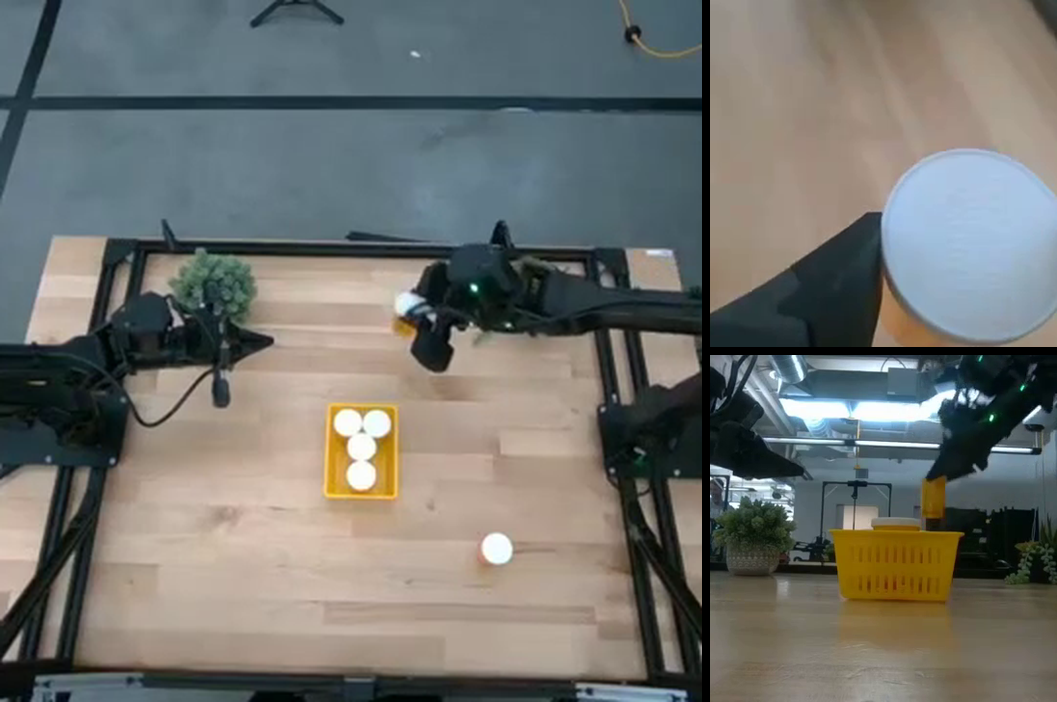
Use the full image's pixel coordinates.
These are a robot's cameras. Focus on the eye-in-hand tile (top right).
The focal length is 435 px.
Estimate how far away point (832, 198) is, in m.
0.28
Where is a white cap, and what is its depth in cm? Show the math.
Location: (977, 242)
Endpoints: (977, 149), (977, 346)
Size in the image = 346 − 149 = 197 px
Physical size ≈ 4.4 cm
Depth = focal length × physical size / size in the image = 435 × 4.4 / 197 = 9.7 cm
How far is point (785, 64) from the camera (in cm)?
33.3
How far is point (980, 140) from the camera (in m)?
0.32
